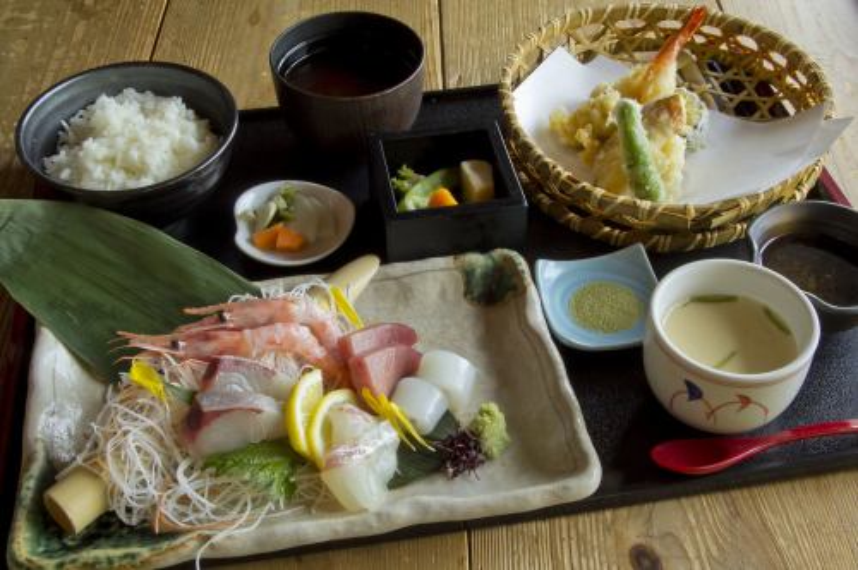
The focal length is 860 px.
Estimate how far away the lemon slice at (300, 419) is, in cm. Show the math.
Opposite edges: (316, 368), (301, 456)
Physical size ≈ 4.2 cm
Apparent size = √((316 - 301)² + (456 - 368)²) = 89 px
Depth = focal length × physical size / apparent size = 860 × 4.2 / 89 = 40.6 cm
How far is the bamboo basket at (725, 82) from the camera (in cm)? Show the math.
Opposite edges: (503, 109), (833, 109)
Physical size ≈ 23.5 cm
Apparent size = 833 - 503 = 330 px
Depth = focal length × physical size / apparent size = 860 × 23.5 / 330 = 61.2 cm
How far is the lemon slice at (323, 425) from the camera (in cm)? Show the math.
Opposite edges: (346, 388), (310, 459)
Physical size ≈ 3.7 cm
Apparent size = √((346 - 310)² + (459 - 388)²) = 80 px
Depth = focal length × physical size / apparent size = 860 × 3.7 / 80 = 39.8 cm
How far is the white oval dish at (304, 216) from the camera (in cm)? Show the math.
Opposite edges: (234, 222), (355, 222)
Physical size ≈ 7.6 cm
Apparent size = 355 - 234 = 121 px
Depth = focal length × physical size / apparent size = 860 × 7.6 / 121 = 54.0 cm
